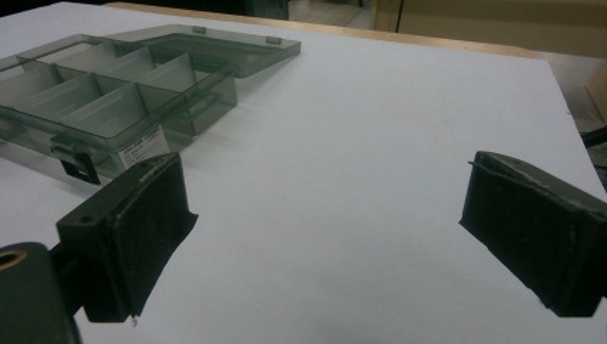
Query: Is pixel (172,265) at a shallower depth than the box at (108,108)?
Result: yes
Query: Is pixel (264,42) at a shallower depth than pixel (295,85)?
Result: no
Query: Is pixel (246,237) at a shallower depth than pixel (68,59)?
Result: yes
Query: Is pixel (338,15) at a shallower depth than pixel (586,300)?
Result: no
